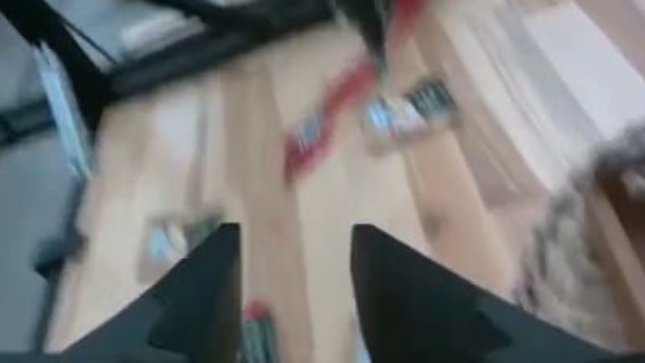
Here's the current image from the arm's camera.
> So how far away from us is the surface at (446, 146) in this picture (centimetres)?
Approximately 42.4 centimetres.
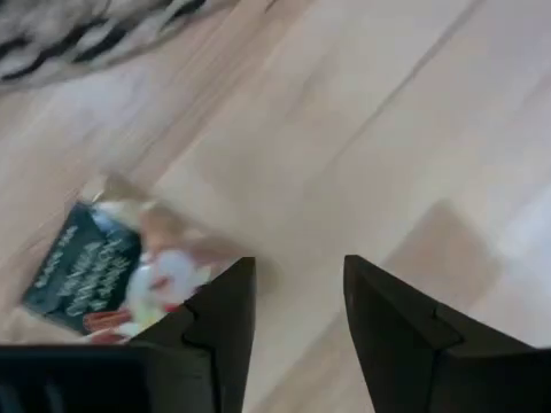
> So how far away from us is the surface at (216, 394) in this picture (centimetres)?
Approximately 6.0 centimetres.
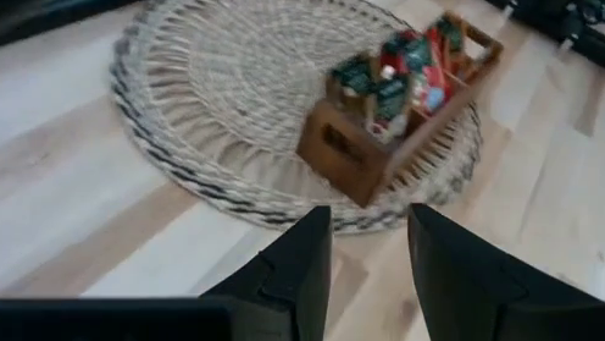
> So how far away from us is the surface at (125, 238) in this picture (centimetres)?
Approximately 27.1 centimetres.
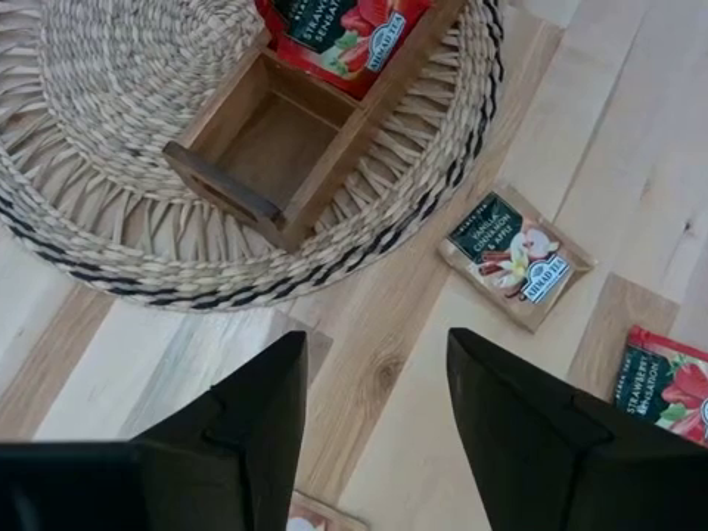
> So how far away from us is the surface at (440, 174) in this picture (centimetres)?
Approximately 30.3 centimetres.
